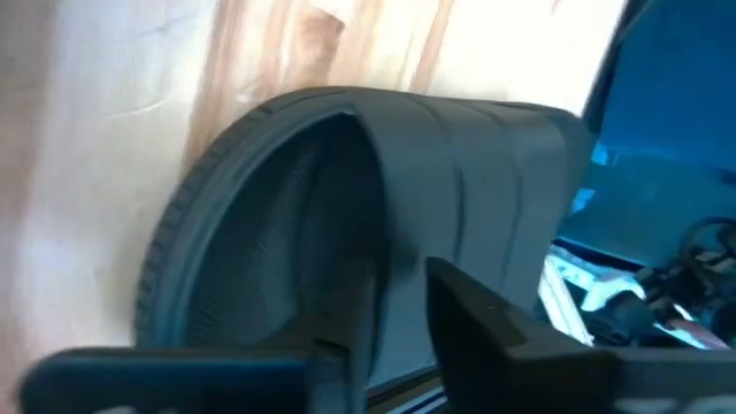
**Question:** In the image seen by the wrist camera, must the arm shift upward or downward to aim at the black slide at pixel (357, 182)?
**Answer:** up

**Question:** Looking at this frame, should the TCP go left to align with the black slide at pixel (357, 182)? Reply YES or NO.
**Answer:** YES.

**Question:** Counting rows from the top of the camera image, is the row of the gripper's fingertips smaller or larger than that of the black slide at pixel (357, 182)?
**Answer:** Larger.

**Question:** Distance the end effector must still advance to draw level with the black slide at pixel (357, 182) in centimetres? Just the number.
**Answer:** 1.3

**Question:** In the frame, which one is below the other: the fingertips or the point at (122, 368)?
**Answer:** The point at (122, 368).

